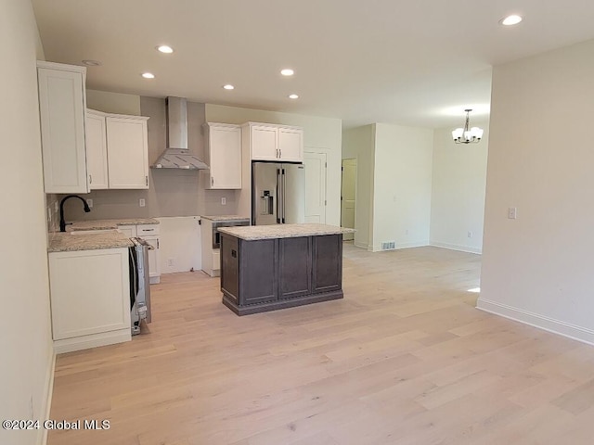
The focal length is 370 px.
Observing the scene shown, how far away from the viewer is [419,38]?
3330 mm

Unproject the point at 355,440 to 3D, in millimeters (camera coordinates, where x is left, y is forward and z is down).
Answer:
(-321, 2068, 1211)

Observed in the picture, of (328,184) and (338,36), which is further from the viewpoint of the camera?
(328,184)

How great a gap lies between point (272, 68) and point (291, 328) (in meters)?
2.86

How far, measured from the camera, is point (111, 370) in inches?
112

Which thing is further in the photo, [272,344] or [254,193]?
[254,193]

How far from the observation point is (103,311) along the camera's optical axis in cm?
323

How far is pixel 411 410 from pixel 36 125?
3.27 m

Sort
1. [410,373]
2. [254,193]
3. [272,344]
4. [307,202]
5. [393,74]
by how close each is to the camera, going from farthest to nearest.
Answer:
[307,202], [254,193], [393,74], [272,344], [410,373]

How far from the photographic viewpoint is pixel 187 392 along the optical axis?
100 inches

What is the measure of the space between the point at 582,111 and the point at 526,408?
2640 millimetres

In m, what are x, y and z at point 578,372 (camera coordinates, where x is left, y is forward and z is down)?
(-2.16, 2.86, 1.15)

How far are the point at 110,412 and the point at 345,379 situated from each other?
157 cm

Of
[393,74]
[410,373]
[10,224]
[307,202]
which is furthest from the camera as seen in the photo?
[307,202]

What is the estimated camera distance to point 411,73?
4.38 m

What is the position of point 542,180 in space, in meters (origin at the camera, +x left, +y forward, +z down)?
(-2.42, 3.68, -0.42)

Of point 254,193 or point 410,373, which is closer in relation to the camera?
point 410,373

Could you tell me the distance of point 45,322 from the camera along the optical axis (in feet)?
8.56

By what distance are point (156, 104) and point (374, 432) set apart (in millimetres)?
5248

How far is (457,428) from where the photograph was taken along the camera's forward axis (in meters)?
2.18

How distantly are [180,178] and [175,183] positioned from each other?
10 cm

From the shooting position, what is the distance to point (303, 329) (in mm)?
3686

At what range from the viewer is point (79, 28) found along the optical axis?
319 cm
